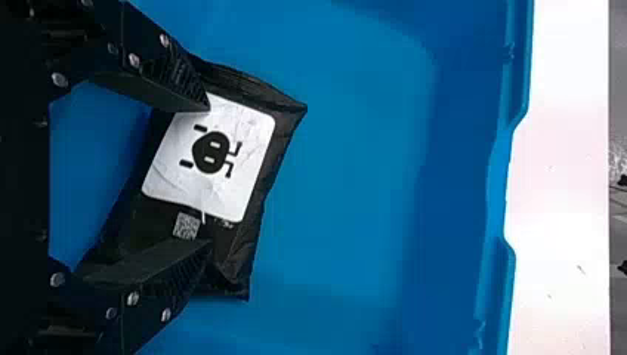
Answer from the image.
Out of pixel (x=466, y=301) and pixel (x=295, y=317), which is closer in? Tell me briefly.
Going with pixel (x=466, y=301).

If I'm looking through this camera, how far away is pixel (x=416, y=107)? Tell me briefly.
Close to 27cm.

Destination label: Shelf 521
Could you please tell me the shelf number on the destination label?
The destination label says shelf 521.

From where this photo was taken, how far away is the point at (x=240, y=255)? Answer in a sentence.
It's roughly 18cm from the lens.

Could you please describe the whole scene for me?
A blue container fills most of the view, and a black package with a white label and a black printed symbol lies inside it. Two dark gripper jaws reach in from the left over the package. Beyond the container's edge on the right, there is a white surface.

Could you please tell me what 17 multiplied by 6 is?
17 multiplied by 6 is 102.

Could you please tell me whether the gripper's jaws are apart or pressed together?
The gripper's jaws are apart.

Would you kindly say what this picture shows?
The picture shows a black package with a white label lying in a blue container, with a dark gripper reaching over it.

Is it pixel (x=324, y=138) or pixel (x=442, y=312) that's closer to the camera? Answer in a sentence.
It's pixel (x=442, y=312).

